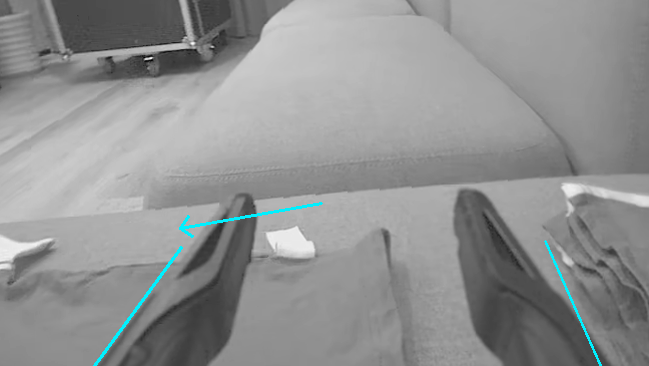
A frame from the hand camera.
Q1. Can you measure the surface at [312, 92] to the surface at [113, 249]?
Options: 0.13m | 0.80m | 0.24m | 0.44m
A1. 0.44m

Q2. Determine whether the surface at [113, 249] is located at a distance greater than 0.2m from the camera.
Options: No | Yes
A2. Yes

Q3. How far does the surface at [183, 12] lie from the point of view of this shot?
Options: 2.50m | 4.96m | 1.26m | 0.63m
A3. 2.50m

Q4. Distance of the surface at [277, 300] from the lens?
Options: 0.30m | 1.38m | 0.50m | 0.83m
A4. 0.30m

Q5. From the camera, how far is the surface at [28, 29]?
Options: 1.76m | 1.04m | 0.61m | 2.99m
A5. 2.99m

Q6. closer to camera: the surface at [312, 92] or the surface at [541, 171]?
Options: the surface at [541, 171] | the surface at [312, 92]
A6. the surface at [541, 171]

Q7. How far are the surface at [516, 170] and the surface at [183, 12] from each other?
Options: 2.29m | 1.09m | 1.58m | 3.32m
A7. 2.29m

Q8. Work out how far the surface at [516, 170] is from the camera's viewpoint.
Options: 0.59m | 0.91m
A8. 0.59m

